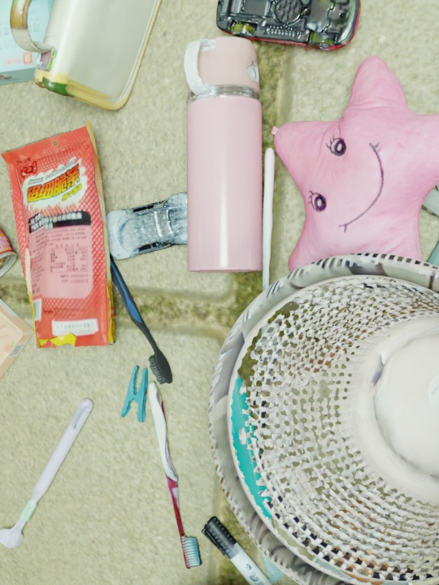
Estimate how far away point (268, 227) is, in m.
0.654
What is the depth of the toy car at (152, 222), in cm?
70.2
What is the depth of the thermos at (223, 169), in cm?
64.1
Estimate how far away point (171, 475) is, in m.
0.717
